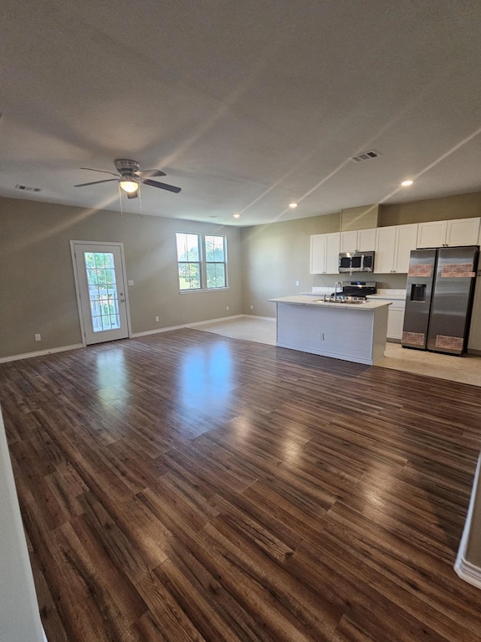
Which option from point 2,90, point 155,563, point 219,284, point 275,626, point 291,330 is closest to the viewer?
point 275,626

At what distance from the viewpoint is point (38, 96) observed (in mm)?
2320

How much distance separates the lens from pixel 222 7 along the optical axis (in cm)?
160

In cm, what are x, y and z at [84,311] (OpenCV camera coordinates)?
(-321, -17, 627)

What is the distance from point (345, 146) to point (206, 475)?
3.46 meters

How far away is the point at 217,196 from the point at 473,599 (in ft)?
18.2

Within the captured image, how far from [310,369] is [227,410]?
1.78m

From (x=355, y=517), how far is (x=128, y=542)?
1387mm

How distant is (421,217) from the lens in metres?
5.88

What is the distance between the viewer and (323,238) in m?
7.02

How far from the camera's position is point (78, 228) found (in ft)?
19.9

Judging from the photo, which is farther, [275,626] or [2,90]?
[2,90]

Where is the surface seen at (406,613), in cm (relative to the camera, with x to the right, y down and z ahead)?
(76, 134, 132)

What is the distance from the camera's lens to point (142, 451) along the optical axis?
260cm

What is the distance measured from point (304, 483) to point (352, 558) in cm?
60

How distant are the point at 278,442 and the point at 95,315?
525cm

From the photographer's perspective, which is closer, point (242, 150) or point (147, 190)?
point (242, 150)

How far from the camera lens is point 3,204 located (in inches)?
204

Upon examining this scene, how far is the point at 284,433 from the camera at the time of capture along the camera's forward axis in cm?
280

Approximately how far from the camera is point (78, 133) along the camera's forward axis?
2902mm

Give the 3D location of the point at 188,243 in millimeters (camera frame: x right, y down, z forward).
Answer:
(-1385, -2032, 8183)

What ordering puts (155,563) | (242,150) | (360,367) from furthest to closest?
1. (360,367)
2. (242,150)
3. (155,563)

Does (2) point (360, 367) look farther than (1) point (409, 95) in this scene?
Yes
